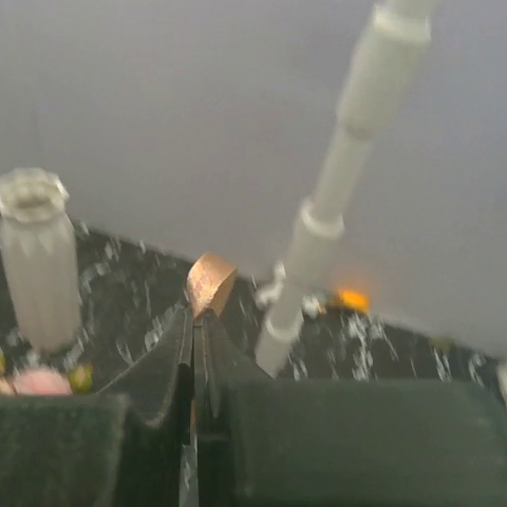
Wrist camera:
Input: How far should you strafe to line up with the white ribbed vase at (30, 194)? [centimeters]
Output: 17.7 cm to the left
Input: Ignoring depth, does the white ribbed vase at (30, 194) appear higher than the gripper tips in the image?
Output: yes
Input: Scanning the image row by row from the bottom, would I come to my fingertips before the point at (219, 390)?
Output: no
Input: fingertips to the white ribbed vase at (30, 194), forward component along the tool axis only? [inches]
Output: 11.3 in
